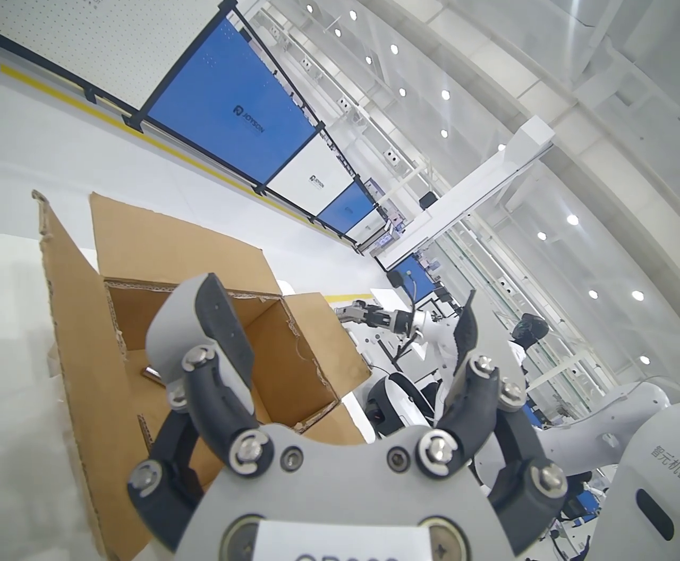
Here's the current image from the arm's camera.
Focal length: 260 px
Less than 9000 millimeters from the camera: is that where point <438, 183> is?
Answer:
Yes.
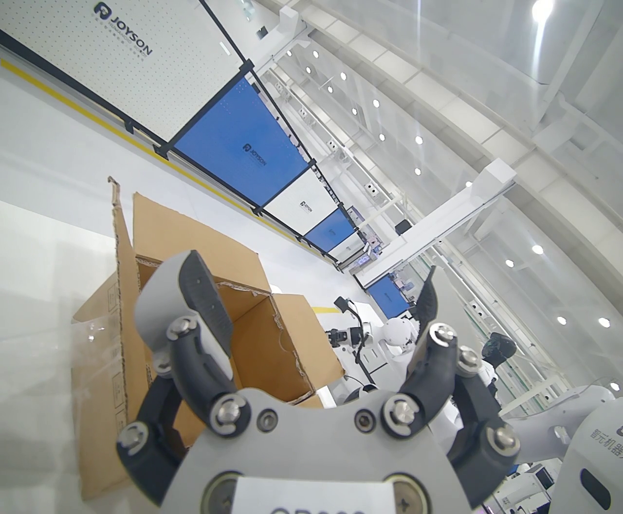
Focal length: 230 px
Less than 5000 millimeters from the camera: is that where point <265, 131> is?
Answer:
Yes.
